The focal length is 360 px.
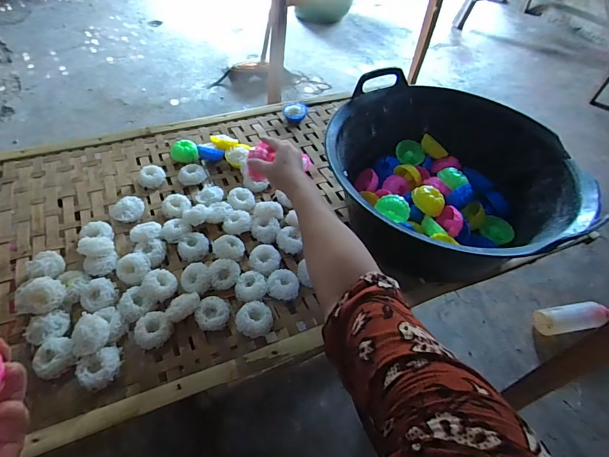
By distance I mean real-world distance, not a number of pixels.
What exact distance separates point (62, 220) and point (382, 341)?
24.37 inches

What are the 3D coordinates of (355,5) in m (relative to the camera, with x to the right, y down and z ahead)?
(0.309, -1.364, 2.122)

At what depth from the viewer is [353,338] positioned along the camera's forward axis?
0.357 metres

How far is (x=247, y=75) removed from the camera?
1.606 m

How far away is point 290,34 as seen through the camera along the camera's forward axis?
1898mm

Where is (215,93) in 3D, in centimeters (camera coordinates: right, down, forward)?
(-39.5, -59.9, 154.1)

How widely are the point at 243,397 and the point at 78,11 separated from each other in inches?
89.52

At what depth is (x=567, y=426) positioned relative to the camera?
79.6 centimetres

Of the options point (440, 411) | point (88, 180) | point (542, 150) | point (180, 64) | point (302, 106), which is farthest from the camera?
point (180, 64)

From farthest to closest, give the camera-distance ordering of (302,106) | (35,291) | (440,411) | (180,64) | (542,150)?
(180,64) → (302,106) → (542,150) → (35,291) → (440,411)

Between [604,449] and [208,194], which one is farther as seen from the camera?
[604,449]

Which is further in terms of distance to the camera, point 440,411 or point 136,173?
point 136,173

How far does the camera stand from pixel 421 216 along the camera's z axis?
2.156 feet

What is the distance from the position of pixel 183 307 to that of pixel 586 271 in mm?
1059

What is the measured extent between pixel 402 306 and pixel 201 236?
1.251 feet

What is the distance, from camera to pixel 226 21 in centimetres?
194.9

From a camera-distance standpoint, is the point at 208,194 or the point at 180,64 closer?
the point at 208,194

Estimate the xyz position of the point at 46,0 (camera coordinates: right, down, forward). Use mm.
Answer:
(-1525, -1351, 1986)

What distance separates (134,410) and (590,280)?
1107 millimetres

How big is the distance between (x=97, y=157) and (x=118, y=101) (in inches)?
32.71

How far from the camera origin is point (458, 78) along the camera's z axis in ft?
5.557

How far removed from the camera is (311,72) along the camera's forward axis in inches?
66.24

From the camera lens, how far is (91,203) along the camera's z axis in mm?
686
